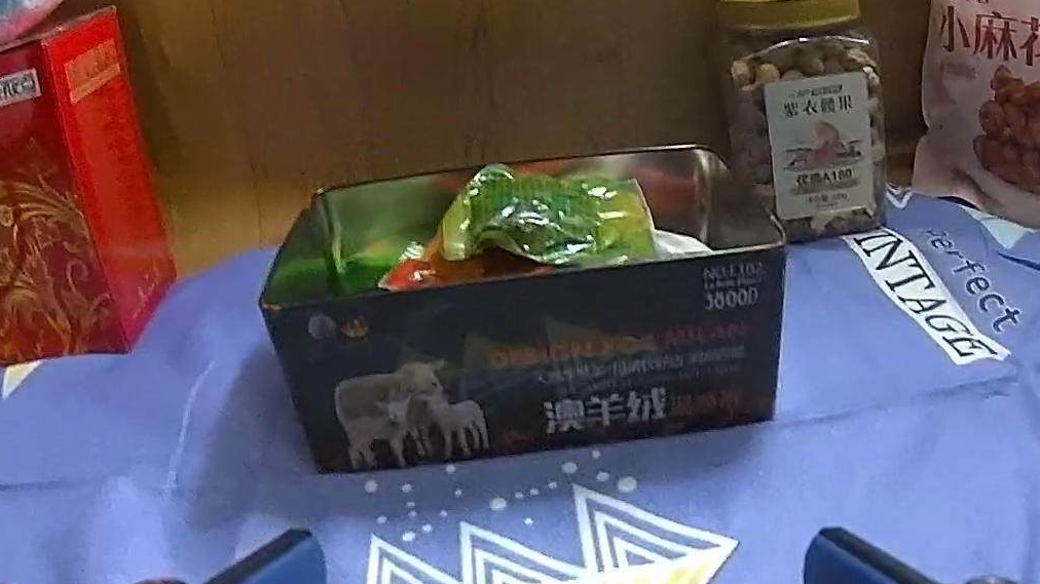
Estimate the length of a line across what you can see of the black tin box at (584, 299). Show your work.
Real size ≈ 20.0 cm
Endpoints: (270, 341), (785, 273)
Apparent size = √((785 − 270)² + (341 − 273)²) = 519 px
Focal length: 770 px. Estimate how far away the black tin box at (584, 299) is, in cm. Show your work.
Distance = focal length × real size ÷ apparent size = 770 × 20.0 ÷ 519 = 29.7 cm
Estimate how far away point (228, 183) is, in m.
0.491
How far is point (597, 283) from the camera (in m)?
0.278
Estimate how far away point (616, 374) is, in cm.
30.2
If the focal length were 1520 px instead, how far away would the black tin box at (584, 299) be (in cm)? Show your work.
Distance = focal length × real size ÷ apparent size = 1520 × 20.0 ÷ 519 = 58.6 cm
